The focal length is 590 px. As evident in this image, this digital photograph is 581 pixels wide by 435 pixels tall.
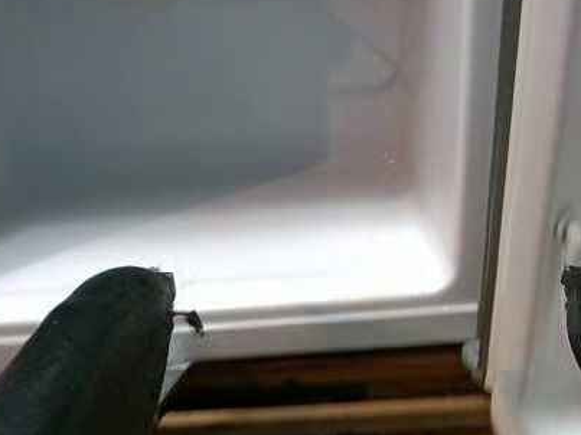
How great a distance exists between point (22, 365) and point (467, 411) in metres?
0.256

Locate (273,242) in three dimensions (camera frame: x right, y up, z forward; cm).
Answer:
(-1.1, -1.6, 37.4)

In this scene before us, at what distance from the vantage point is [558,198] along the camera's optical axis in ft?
0.461

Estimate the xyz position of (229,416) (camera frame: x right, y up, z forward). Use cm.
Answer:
(-3.1, -10.3, 30.0)

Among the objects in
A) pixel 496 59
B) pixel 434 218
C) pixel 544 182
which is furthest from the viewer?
pixel 434 218

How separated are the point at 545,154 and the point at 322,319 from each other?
19.5 cm

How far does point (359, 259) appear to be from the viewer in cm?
34.6

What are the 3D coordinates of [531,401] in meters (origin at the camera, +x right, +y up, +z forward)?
(0.072, -0.055, 0.168)

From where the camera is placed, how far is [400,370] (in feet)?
1.069

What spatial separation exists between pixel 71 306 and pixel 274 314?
24.1 cm

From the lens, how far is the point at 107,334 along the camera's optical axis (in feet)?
0.234

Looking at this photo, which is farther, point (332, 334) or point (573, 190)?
point (332, 334)

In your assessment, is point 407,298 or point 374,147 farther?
point 374,147

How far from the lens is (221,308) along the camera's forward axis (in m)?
0.318

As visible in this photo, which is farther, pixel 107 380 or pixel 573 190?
pixel 573 190

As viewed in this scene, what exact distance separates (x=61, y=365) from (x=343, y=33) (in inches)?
15.77

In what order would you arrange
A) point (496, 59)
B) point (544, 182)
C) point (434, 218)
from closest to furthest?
point (544, 182) → point (496, 59) → point (434, 218)

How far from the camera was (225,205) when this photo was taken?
426mm

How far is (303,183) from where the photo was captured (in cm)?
44.4

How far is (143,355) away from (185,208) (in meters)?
0.350

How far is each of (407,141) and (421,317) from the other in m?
0.156

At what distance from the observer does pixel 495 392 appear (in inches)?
6.78

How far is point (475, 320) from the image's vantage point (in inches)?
12.01
